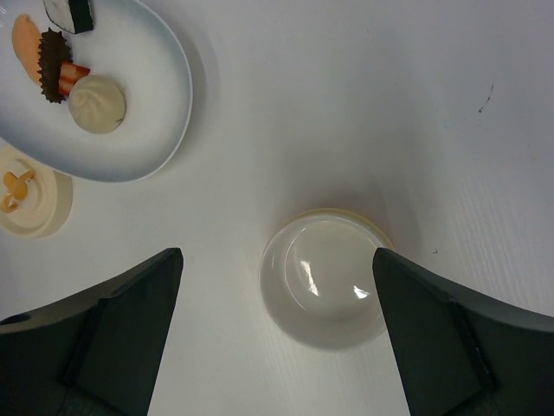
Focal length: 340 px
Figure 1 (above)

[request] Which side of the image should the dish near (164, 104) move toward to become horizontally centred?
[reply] Right
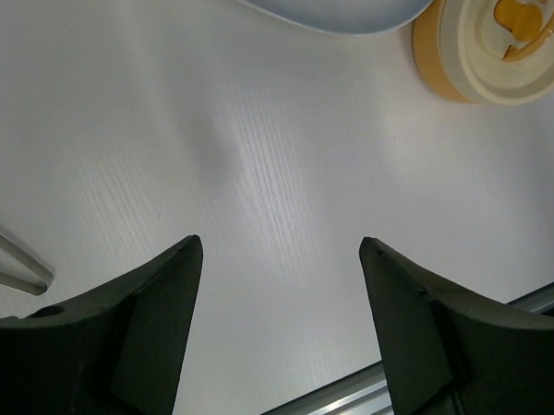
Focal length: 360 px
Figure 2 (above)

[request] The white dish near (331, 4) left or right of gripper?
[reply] Right
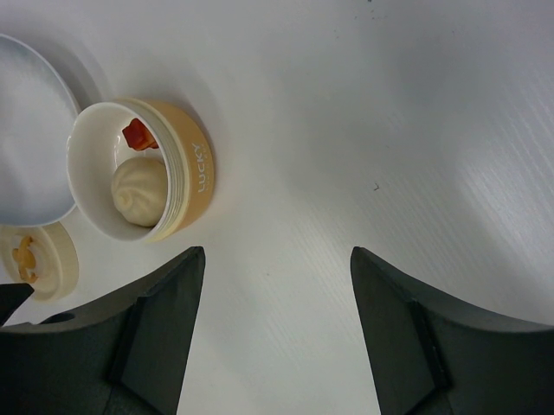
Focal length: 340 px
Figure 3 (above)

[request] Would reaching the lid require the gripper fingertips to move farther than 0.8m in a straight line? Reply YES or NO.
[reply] NO
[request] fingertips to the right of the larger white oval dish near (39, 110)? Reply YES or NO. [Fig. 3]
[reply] YES
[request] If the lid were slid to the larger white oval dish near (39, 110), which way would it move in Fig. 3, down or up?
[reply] Up
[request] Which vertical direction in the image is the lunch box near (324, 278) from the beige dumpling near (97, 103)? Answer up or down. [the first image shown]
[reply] Down
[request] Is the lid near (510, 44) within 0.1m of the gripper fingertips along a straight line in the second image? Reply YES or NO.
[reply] NO
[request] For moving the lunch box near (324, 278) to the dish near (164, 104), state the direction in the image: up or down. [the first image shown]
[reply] Up
